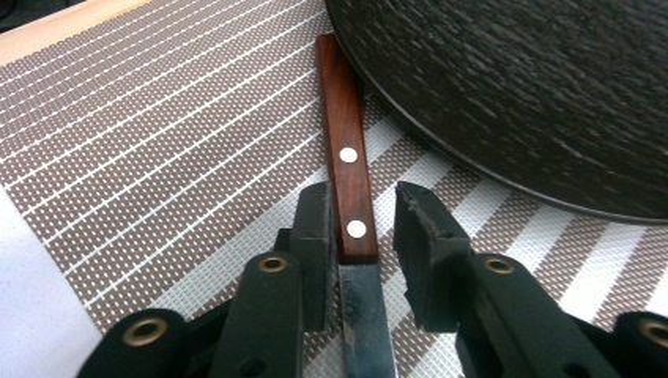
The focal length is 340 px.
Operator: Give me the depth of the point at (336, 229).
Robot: 9.7 centimeters
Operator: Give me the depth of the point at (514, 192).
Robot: 13.2 centimeters
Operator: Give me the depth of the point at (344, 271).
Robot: 9.3 centimeters
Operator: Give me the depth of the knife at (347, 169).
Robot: 10.2 centimeters
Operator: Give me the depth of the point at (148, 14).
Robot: 16.0 centimeters
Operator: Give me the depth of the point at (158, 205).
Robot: 11.7 centimeters
